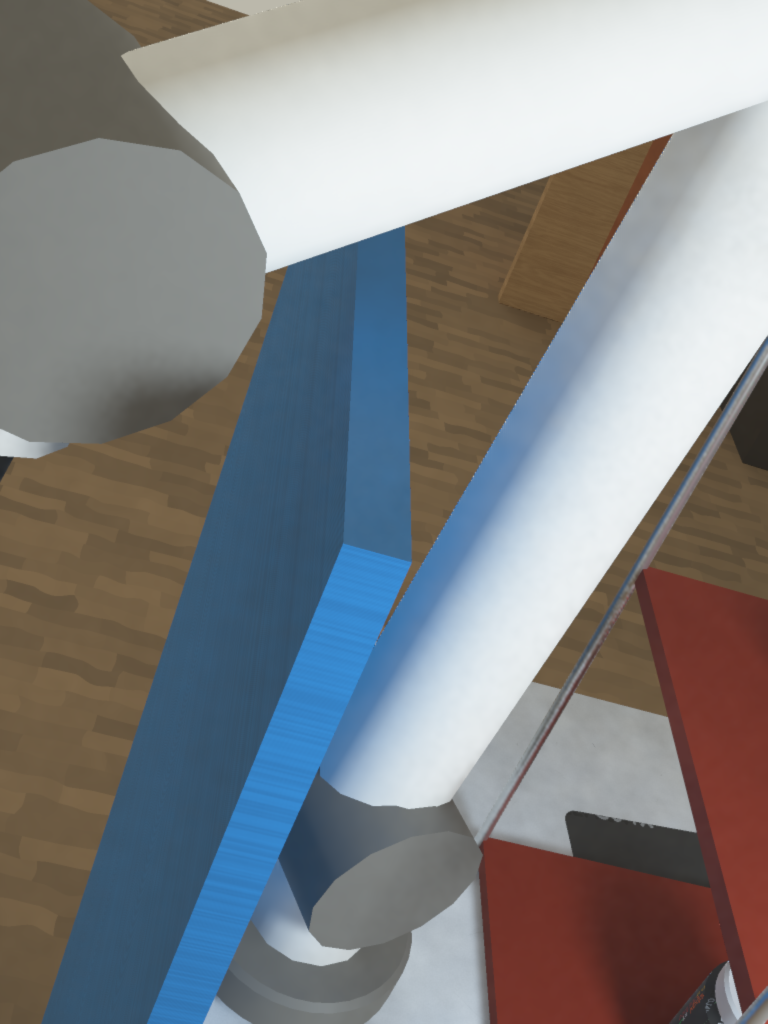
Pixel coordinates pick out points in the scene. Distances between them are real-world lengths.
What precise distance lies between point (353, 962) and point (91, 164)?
1.824 feet

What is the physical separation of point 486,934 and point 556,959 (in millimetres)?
48

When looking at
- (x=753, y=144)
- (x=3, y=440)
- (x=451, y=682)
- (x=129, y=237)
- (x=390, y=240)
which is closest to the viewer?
(x=129, y=237)

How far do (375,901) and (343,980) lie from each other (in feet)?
0.290

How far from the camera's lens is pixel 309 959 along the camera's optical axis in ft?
2.466

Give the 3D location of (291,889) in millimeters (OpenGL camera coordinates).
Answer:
(-50, -205, -702)

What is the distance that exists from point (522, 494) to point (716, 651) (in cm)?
20.4

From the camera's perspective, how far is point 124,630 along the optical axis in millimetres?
2059

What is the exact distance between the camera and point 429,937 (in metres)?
0.841

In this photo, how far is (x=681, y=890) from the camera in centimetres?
93.3

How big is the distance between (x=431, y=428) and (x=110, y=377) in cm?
249.8

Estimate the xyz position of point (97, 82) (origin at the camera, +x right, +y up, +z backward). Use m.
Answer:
(-0.082, 0.123, -0.370)

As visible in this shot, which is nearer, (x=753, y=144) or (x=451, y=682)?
(x=753, y=144)

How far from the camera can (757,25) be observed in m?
0.432

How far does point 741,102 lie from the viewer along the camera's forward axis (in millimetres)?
462

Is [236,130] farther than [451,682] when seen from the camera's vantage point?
No

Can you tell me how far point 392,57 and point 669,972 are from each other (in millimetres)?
679

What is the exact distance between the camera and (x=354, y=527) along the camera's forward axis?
0.363 meters

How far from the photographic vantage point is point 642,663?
245.1cm

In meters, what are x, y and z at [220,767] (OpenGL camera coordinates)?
(-0.061, -0.096, -0.485)

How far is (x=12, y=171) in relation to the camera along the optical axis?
0.336 metres

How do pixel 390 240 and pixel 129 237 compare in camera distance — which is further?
pixel 390 240

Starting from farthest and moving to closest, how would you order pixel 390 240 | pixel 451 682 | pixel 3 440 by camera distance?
pixel 451 682 → pixel 390 240 → pixel 3 440
